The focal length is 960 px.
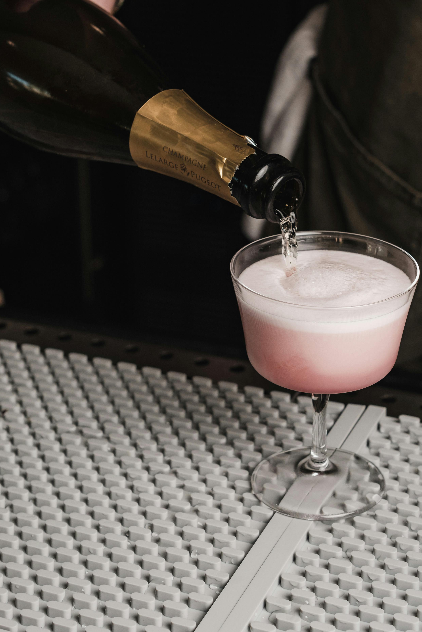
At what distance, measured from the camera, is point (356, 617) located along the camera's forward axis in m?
0.57

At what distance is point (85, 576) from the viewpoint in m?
0.62

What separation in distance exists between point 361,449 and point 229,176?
24 centimetres

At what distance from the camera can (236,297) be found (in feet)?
2.92

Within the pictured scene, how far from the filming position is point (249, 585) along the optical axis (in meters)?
0.60

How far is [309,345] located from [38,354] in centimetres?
32

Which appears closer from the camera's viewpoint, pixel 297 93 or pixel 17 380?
pixel 17 380

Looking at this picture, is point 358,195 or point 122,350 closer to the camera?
point 122,350

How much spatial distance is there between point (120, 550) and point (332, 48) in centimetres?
83

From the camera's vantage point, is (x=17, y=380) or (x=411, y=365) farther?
(x=411, y=365)

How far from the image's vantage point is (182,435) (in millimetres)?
790

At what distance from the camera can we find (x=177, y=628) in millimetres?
576

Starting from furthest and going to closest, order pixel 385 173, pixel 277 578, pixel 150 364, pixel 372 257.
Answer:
pixel 385 173
pixel 150 364
pixel 372 257
pixel 277 578

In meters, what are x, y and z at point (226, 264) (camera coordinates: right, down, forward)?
(0.04, -0.13, 2.39)

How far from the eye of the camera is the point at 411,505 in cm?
68

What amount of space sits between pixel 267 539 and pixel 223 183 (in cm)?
26

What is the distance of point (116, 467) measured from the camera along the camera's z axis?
0.73 meters

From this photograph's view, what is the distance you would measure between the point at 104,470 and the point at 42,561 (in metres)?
0.11

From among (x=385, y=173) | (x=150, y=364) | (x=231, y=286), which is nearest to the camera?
(x=150, y=364)

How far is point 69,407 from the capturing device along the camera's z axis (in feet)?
2.70

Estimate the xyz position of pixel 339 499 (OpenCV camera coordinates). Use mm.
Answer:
(94, 134, 703)

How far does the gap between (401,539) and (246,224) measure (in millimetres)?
837

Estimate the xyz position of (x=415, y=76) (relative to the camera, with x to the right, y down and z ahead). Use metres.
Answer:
(0.24, -0.28, 1.12)
